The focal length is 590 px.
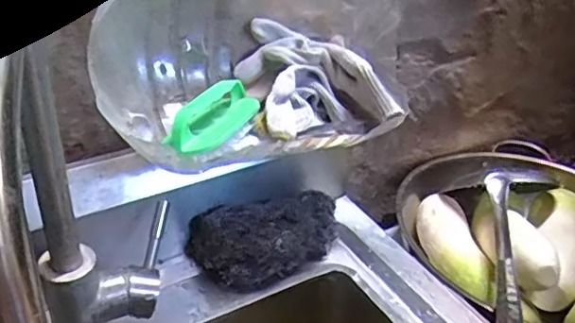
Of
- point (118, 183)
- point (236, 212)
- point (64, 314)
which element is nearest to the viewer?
point (64, 314)

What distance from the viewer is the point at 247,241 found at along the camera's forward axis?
598 mm

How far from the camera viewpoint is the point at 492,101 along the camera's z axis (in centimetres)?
90.0

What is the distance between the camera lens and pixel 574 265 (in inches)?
29.35

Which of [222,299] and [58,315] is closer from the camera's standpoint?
[58,315]

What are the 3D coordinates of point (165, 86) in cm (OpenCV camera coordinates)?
(-11.8, -7.3, 57.5)

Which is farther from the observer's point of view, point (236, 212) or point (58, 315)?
point (236, 212)

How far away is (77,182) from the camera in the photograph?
1.798 ft

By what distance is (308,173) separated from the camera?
70.7 centimetres

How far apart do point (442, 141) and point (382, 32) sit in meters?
0.346

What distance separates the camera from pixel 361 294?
0.623 meters

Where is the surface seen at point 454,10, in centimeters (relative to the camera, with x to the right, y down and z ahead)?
(21.4, -19.3, 76.0)

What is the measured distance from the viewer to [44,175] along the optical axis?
0.426 m

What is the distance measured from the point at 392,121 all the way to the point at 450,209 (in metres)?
0.277

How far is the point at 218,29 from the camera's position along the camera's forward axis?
0.595 meters

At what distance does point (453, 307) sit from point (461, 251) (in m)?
0.168

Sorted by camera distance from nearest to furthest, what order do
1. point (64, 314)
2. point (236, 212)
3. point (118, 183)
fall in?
point (64, 314), point (118, 183), point (236, 212)

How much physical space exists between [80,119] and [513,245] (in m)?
0.492

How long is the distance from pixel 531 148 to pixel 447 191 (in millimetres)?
204

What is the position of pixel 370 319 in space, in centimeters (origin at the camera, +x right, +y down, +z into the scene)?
(8.7, 16.6, 62.0)

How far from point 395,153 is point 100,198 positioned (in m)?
0.443

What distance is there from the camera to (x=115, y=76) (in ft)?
1.735

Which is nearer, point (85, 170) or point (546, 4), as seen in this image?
point (85, 170)
